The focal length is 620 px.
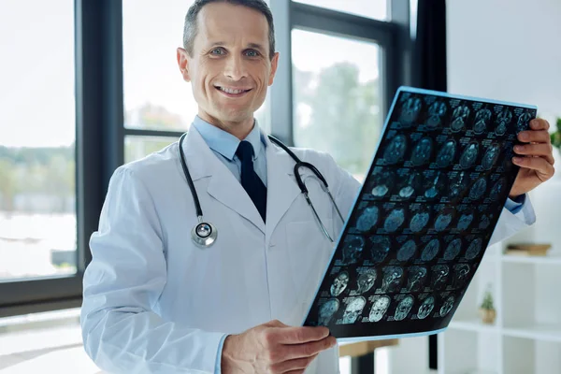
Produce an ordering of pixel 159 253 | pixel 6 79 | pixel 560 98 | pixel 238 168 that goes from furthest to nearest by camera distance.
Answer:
pixel 560 98 > pixel 6 79 > pixel 238 168 > pixel 159 253

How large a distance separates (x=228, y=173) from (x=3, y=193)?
139 cm

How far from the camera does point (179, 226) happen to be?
1.02m

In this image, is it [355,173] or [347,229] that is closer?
[347,229]

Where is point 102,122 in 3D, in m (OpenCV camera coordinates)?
(-0.69, -0.25, 2.40)

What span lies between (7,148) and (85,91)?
1.17ft

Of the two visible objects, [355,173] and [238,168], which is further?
[355,173]

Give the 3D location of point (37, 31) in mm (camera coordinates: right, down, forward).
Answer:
(-897, -576, 2279)

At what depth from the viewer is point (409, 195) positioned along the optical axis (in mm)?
792

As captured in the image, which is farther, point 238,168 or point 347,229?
point 238,168

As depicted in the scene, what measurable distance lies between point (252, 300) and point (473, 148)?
465mm

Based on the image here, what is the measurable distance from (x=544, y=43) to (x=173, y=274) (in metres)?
2.58

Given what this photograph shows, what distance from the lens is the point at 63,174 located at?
2336mm

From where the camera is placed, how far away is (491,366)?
3.18 metres

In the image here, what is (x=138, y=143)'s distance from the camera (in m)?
2.51

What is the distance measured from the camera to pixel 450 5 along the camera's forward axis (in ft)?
11.2

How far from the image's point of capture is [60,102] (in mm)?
2336

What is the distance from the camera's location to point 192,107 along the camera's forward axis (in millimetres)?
2695

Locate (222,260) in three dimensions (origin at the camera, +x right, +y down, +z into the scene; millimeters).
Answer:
(-99, 124, 1043)

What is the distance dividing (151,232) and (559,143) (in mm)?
2261

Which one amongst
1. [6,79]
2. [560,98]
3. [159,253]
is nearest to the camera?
[159,253]

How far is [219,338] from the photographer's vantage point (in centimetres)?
82

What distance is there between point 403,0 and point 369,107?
65cm
